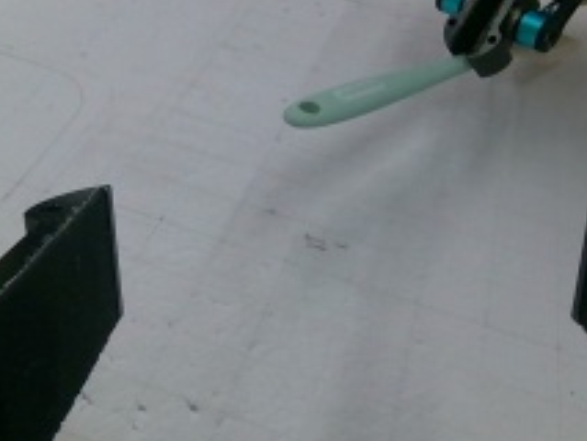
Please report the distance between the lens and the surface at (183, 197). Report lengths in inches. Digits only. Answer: 9.0
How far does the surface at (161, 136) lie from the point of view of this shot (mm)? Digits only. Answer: 250
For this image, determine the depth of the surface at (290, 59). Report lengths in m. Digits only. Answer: 0.299
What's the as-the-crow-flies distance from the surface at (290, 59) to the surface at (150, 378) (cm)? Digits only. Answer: 18.1
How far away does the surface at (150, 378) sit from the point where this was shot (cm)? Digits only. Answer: 17.9
